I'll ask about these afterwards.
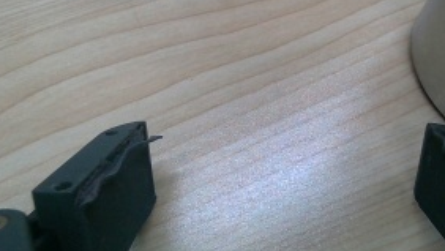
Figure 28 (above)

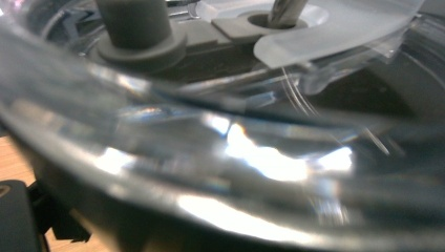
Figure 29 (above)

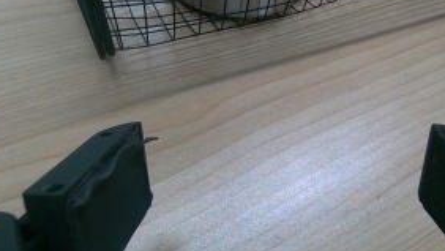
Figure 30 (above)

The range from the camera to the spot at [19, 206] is 14 cm.
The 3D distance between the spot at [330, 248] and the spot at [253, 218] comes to 3 cm.
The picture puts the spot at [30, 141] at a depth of 15 cm.
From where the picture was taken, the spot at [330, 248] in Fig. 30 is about 13 cm away.
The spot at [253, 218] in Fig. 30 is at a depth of 13 cm.
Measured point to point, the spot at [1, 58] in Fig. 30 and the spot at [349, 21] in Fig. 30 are 19 cm apart.
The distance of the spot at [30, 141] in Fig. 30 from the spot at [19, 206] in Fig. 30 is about 3 cm.
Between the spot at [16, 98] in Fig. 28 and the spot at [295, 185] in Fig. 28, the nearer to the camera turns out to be the spot at [295, 185] in Fig. 28.
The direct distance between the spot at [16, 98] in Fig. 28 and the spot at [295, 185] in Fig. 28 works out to 10 cm.
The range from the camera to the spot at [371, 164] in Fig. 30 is 15 cm.
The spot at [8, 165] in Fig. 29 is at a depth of 32 cm.
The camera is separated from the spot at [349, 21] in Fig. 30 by 21 cm.
